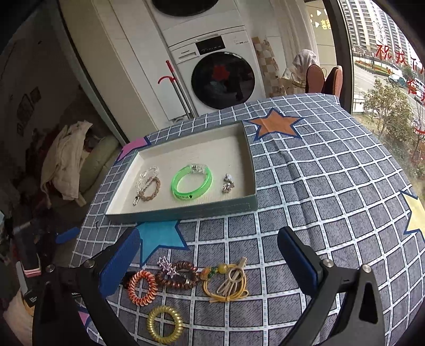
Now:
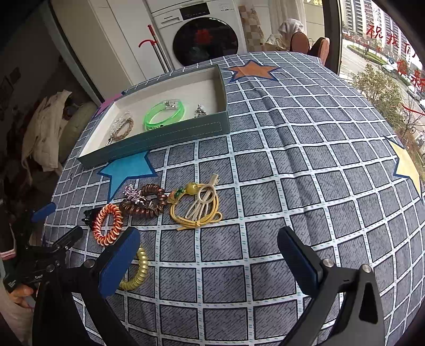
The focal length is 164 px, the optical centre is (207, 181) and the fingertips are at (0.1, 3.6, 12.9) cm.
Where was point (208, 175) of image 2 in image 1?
[237, 255]
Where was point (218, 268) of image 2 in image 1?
[243, 332]
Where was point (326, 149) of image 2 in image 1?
[344, 222]
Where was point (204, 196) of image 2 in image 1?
[233, 275]
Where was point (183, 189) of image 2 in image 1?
[215, 269]
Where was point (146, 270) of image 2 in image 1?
[181, 330]
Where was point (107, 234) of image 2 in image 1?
[143, 298]
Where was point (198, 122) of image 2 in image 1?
[227, 203]
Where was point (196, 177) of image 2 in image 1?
[226, 256]
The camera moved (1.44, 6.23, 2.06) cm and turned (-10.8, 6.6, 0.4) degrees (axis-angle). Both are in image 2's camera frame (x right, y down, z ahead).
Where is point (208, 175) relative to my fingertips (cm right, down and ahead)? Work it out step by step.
Same point in image 1: (237, 255)
Lens distortion: too large to triangulate
Estimated depth ≈ 18.7 cm
Right of the camera = (x − centre x) × depth / focal length = (208 − 207) × 18.7 / 164 = 0.1 cm
Down from the camera = (y − centre y) × depth / focal length = (175 − 181) × 18.7 / 164 = -0.7 cm
Offset = (right, down, depth) − fingertips = (0.1, -0.7, 18.7) − (0.1, 3.6, 12.9) = (0.0, -4.3, 5.8) cm
Is that point where the fingertips would close? no
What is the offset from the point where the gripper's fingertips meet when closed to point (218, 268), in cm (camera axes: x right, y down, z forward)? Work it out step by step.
Same point in image 1: (243, 332)
Lens distortion: too large to triangulate
Estimated depth ≈ 13.0 cm
Right of the camera ≈ 1.0 cm
Down from the camera ≈ 7.6 cm
Offset = (right, down, depth) − fingertips = (1.0, 7.6, 13.0) − (0.1, 3.6, 12.9) = (0.9, 4.0, 0.1) cm
Is that point where the fingertips would close? no
